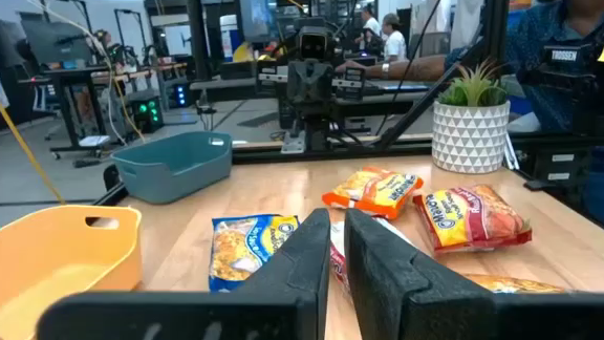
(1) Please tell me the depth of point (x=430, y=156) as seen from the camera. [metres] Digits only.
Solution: 0.722
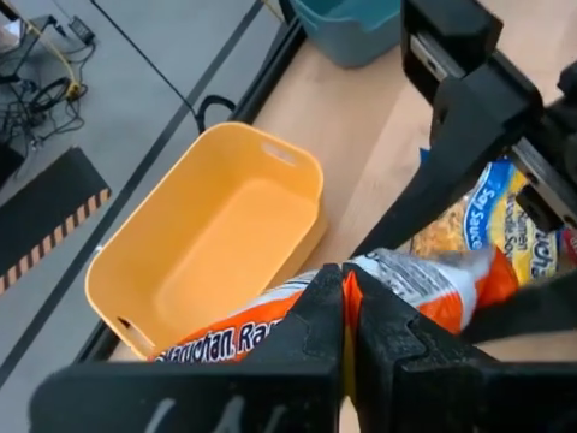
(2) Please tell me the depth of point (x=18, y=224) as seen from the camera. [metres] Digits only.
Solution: 1.884
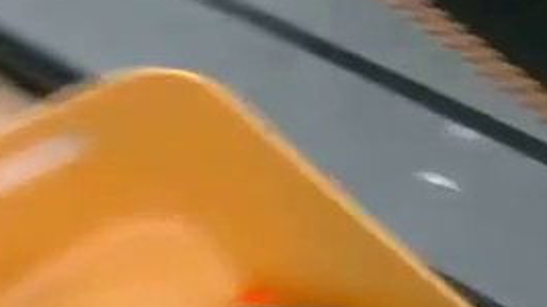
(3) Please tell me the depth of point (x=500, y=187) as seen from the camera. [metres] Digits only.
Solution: 1.523
